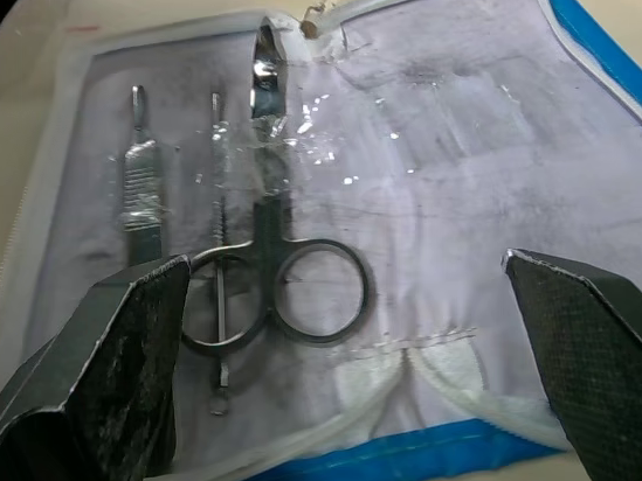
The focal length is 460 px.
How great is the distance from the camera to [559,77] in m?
0.136

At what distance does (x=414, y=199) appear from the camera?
0.370ft

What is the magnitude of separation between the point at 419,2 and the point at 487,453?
0.155m

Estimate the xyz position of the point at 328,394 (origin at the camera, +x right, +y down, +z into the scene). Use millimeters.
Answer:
(1, 29, 86)

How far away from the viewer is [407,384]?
86 mm

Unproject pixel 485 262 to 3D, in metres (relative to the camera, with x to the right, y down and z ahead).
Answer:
(0.036, 0.005, 0.101)

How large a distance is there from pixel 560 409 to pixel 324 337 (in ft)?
0.143

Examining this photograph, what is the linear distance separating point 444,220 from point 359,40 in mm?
83

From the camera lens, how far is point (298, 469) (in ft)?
0.261

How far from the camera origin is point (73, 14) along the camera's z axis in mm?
200

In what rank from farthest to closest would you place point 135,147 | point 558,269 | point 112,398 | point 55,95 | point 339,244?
point 55,95
point 135,147
point 339,244
point 558,269
point 112,398

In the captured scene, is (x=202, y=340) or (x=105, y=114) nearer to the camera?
(x=202, y=340)

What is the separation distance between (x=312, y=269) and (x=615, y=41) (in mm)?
124

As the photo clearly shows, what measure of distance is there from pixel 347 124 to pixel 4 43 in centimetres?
16.4

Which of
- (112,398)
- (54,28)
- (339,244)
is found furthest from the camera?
(54,28)

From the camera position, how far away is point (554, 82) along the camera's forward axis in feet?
0.443

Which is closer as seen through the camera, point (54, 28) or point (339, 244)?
point (339, 244)

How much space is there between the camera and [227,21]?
0.581 ft

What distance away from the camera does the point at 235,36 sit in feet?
0.550

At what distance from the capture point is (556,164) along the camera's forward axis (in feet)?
0.379

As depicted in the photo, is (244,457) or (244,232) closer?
(244,457)

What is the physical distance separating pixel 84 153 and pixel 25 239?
0.111ft

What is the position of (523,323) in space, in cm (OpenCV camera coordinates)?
(4.0, 1.6, 9.1)
